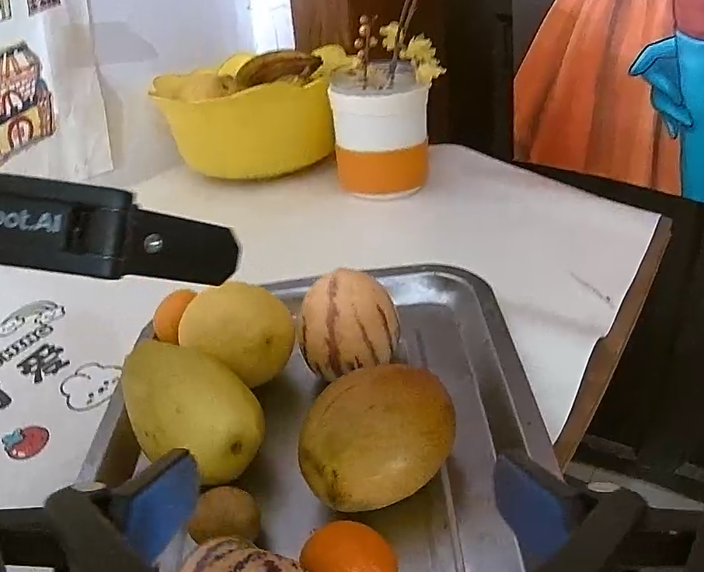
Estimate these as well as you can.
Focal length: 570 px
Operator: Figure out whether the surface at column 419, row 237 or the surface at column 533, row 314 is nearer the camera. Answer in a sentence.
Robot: The nearer one is the surface at column 533, row 314.
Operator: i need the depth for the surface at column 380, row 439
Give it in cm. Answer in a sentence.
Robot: Its depth is about 20.0 centimetres.
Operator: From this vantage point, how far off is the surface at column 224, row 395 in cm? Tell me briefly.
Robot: Somewhere near 22.7 centimetres.
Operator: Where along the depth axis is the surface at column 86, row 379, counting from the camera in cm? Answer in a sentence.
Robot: That's 31.4 centimetres.
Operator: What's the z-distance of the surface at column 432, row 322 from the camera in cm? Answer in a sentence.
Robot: It's about 32.0 centimetres away.
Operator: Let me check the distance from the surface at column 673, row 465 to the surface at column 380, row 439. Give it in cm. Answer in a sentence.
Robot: The distance is about 89.5 centimetres.
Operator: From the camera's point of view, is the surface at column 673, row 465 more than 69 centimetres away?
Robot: yes
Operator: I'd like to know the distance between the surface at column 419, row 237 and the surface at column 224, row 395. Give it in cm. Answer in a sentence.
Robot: It's about 23.7 centimetres.
